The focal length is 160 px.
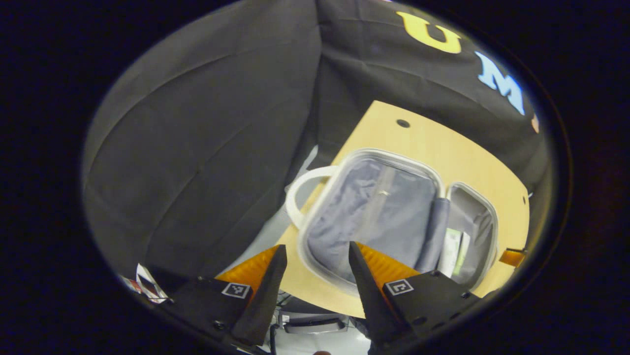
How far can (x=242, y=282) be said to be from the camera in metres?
0.069

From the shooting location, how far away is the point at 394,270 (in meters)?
0.081

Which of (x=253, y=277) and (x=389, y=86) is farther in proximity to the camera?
(x=389, y=86)

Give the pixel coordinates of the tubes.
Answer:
[456, 251]

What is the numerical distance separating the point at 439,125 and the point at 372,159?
0.522m

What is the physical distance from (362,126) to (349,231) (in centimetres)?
40.9

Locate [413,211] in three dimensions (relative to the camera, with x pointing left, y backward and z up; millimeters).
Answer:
(-191, -255, -71)

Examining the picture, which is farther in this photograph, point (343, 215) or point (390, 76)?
point (390, 76)

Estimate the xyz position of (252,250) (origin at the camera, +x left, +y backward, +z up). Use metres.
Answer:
(0.570, -1.211, -0.739)

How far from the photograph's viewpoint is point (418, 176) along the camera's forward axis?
286mm

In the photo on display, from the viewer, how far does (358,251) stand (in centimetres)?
12.1

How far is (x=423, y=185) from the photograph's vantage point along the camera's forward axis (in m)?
0.273

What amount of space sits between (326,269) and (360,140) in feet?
1.332

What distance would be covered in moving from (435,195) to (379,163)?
0.151 metres

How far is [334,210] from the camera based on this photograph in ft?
0.895

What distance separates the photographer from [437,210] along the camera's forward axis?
0.224m

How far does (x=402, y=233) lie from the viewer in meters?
0.234

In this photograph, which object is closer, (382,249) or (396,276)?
(396,276)
